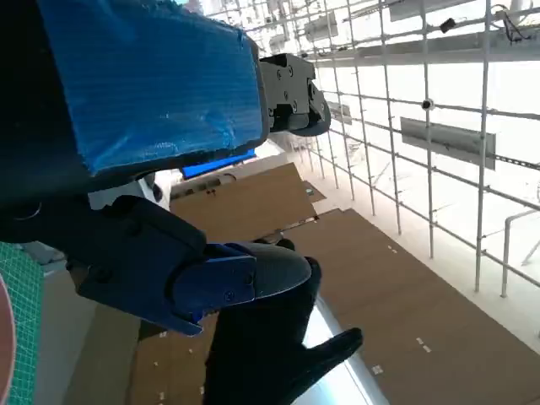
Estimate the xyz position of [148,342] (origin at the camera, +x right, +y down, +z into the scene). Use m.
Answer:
(-1.027, 1.169, 2.794)

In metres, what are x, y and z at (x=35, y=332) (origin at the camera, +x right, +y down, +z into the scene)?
(-0.325, 0.179, 0.456)

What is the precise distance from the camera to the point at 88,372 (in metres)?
1.994

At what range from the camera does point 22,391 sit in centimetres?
39.5

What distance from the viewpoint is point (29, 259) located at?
494mm

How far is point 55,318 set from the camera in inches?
72.93

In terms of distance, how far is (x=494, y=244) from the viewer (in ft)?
9.581

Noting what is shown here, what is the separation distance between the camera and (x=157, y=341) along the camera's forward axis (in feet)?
9.125

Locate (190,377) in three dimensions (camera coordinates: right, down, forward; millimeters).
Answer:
(-570, 1254, 2383)

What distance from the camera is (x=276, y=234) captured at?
11.906 feet

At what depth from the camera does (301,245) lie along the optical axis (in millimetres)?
3399

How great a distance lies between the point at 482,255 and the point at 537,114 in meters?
1.284

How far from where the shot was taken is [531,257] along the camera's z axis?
8.805ft
